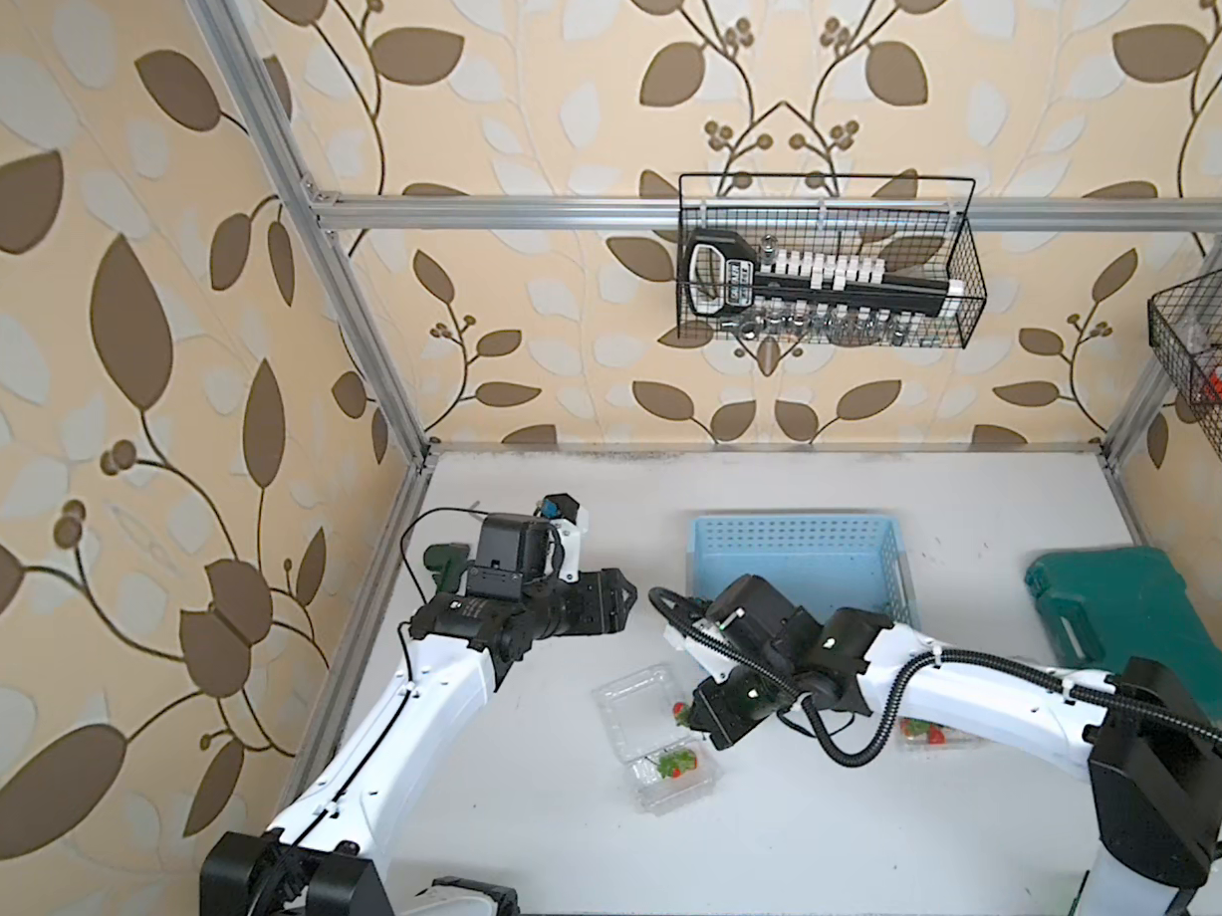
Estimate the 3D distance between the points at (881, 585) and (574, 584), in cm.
49.4
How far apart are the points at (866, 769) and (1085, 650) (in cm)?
56.8
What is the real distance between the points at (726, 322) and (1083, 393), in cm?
65.7
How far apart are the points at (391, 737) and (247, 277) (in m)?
0.643
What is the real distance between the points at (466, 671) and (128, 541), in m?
0.400
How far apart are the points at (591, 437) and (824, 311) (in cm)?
51.8
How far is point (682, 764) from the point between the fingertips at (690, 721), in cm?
8.7
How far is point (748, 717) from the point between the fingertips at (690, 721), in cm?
11.4
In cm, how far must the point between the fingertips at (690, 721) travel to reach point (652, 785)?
12.1
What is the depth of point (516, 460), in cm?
123.4
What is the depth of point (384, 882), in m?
0.425
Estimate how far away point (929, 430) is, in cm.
124.7
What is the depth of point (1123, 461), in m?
1.263
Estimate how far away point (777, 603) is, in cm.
66.2
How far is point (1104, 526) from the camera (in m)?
1.163
